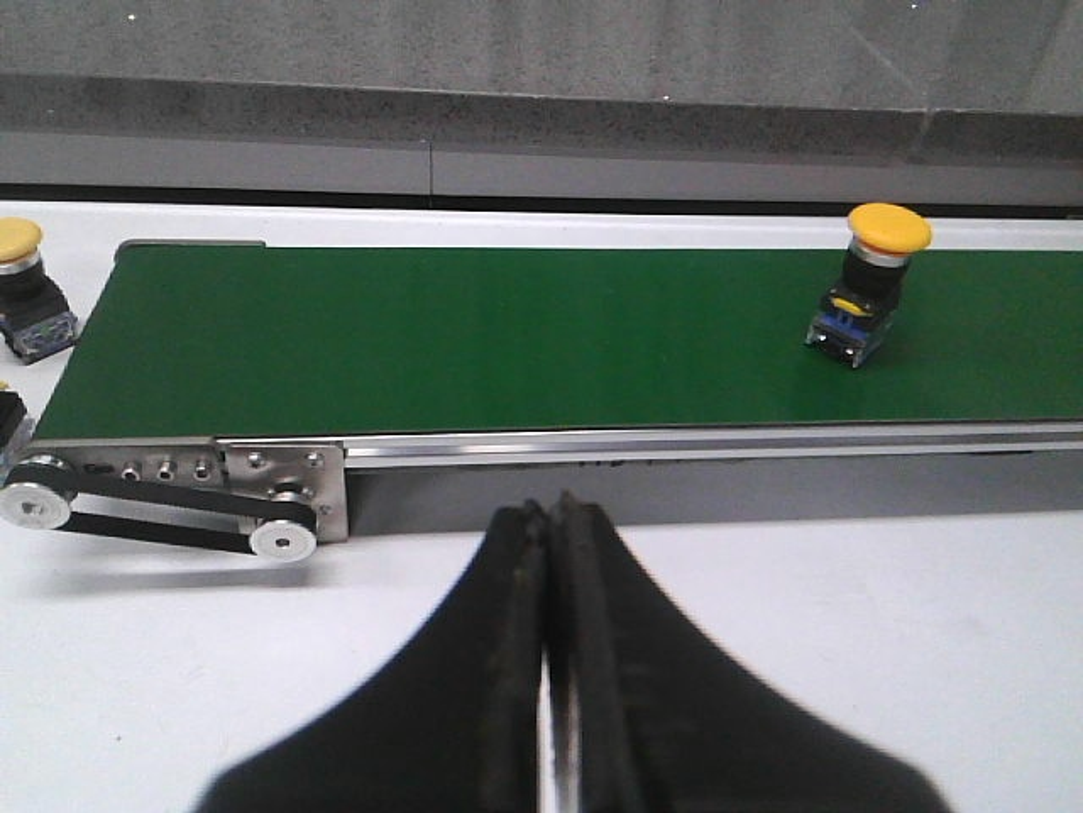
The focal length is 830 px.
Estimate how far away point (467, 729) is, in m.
0.064
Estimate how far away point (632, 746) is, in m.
0.063
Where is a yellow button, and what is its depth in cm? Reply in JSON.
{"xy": [892, 229], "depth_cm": 39.4}
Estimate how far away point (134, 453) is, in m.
0.350
